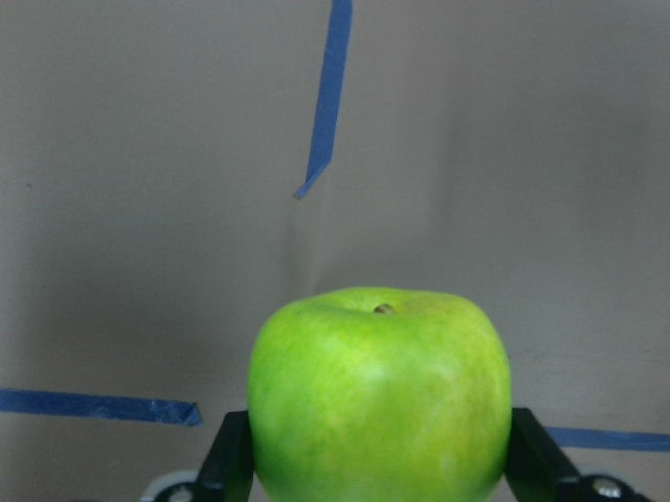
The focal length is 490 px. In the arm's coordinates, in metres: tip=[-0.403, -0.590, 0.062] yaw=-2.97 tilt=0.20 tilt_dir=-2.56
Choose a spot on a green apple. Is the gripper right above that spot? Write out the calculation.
Green apple: pixel (379, 391)
Going straight down, the gripper lands at: (375, 426)
Error right in the picture ≈ -0.006 m
Error up in the picture ≈ 0.021 m
Picture right, in the arm's axes = (cos(yaw), sin(yaw)) = (cos(-2.97), sin(-2.97)) = (-0.985, -0.171)
Picture up, in the arm's axes = (-sin(yaw), cos(yaw)) = (0.171, -0.985)
Move = error right × picture right + error up × picture up = -0.006 × (-0.985, -0.171) + 0.021 × (0.171, -0.985) = (0.010, -0.020) m
New position = tip + move = (-0.403, -0.590) + (0.010, -0.020) = (-0.393, -0.610) m
Distance to move = √(0.010² + (-0.020)²) = 0.022 m
Lined up (within 0.02 m)? 0.022 ≥ 0.02, so no
